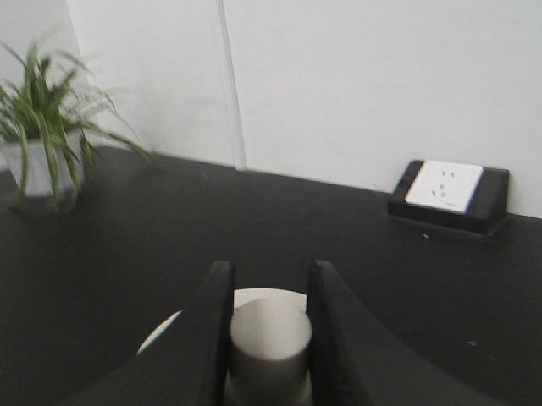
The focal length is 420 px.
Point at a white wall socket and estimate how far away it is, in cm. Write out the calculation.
Position in the image: (445, 185)
Edge pixels: (415, 179), (474, 190)
Span in pixels = √((474 - 415)² + (190 - 179)²) = 60 px
True span ≈ 8.6 cm
Depth = focal length · true span / span in pixels = 420 · 8.6 / 60 = 60.2 cm
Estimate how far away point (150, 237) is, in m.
0.692
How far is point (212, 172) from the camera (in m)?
1.009
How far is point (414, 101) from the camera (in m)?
0.673
